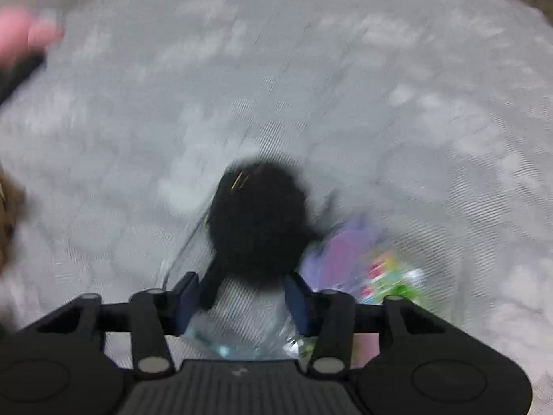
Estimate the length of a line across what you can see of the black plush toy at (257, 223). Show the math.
Real size ≈ 6.6 cm
Edges: (209, 233), (307, 213)
Apparent size = √((307 − 209)² + (233 − 213)²) = 100 px
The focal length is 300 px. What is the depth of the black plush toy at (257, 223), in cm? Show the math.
Distance = focal length × real size / apparent size = 300 × 6.6 / 100 = 19.8 cm
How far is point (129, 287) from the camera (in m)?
0.245
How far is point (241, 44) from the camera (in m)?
0.415
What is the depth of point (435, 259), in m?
0.203
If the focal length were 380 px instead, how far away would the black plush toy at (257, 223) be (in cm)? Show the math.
Distance = focal length × real size / apparent size = 380 × 6.6 / 100 = 25.1 cm
